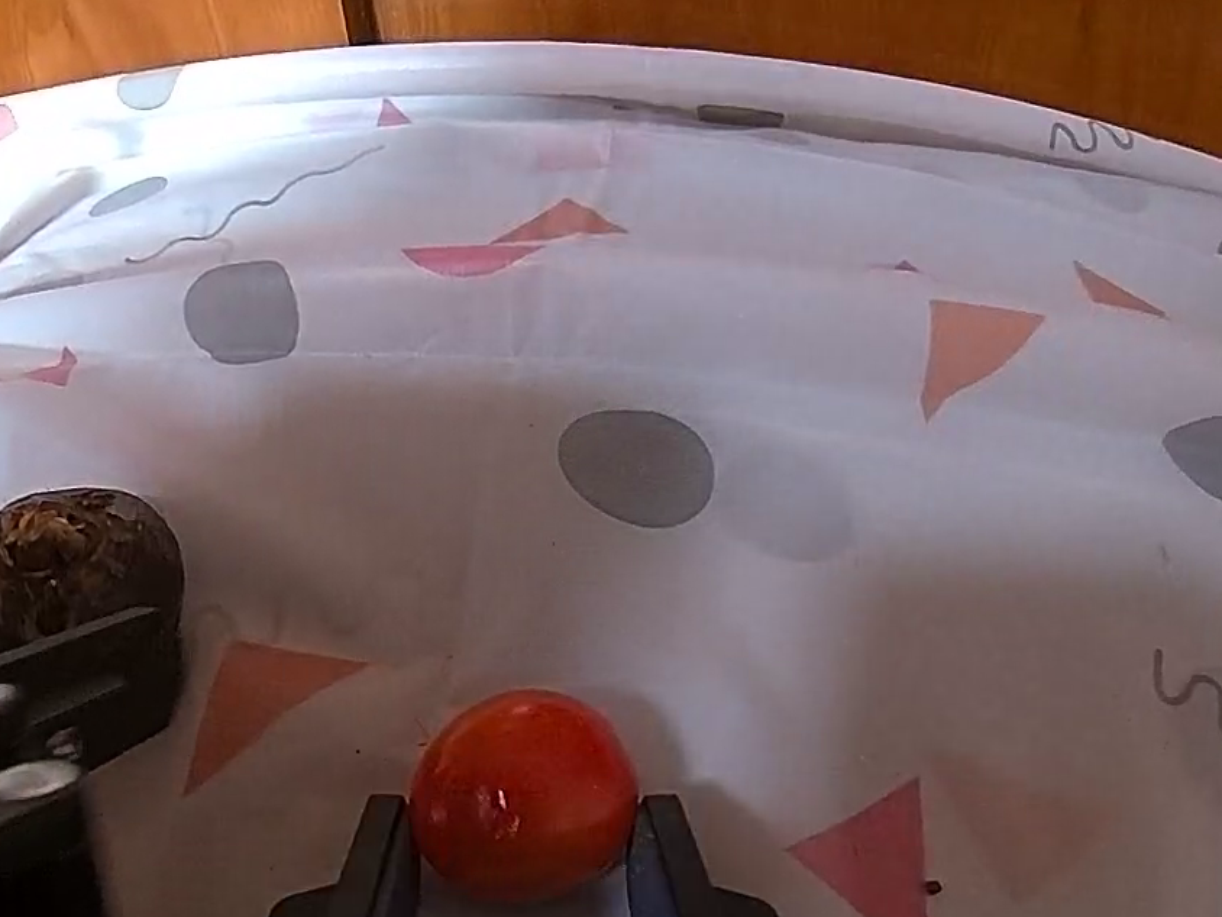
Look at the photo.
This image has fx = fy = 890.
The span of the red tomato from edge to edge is 3 cm.
